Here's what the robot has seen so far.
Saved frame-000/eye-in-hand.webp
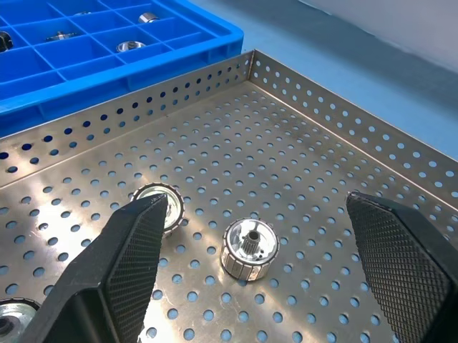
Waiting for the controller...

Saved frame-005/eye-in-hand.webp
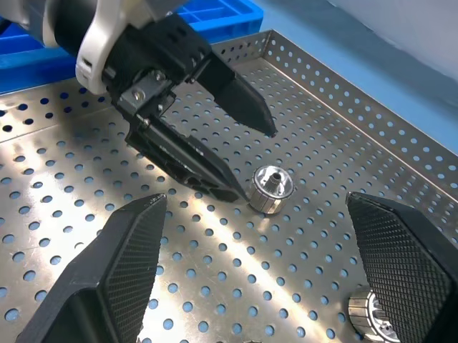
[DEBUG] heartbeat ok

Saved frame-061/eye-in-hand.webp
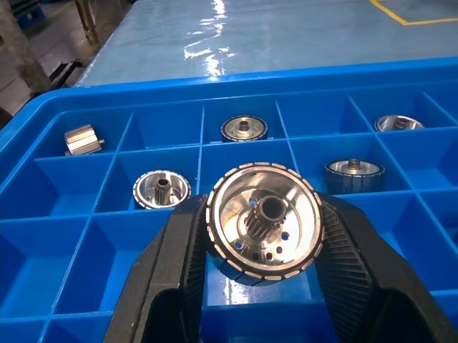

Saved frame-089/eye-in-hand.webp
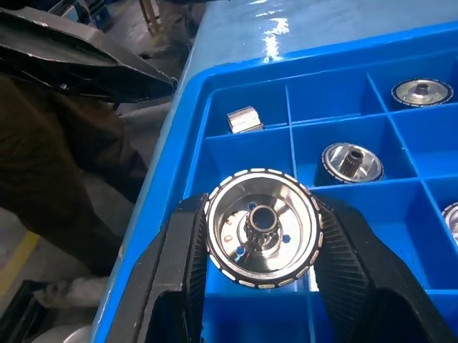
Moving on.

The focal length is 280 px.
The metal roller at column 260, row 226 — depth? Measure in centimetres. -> 8.5
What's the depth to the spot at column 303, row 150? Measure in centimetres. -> 18.2
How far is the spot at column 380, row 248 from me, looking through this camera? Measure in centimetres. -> 6.8
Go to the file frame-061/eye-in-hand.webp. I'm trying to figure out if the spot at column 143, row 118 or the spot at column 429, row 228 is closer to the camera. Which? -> spot at column 429, row 228
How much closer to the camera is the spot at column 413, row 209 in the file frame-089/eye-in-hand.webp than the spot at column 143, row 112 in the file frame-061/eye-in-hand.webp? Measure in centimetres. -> 5.9
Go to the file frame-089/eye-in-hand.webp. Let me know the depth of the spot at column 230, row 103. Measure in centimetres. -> 20.8
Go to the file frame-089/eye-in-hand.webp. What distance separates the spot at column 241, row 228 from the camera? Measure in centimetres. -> 8.9
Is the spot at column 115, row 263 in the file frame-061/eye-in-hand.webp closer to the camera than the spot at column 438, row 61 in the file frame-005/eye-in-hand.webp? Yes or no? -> Yes
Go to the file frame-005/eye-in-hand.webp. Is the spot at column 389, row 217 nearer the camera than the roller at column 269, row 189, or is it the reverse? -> spot at column 389, row 217
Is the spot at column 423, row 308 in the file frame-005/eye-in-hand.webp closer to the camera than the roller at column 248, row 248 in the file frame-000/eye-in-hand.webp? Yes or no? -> Yes
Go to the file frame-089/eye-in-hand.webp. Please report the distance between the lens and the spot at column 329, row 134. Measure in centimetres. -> 17.4
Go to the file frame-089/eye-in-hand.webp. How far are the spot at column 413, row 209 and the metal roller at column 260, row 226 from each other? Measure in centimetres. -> 10.5
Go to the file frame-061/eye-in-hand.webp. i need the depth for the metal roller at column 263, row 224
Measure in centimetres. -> 8.2
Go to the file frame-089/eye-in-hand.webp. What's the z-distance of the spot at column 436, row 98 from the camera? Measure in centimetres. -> 17.3
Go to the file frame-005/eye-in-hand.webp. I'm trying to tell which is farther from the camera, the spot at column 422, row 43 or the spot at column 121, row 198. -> spot at column 422, row 43
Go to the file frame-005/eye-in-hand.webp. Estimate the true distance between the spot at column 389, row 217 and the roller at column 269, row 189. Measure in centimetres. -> 15.3
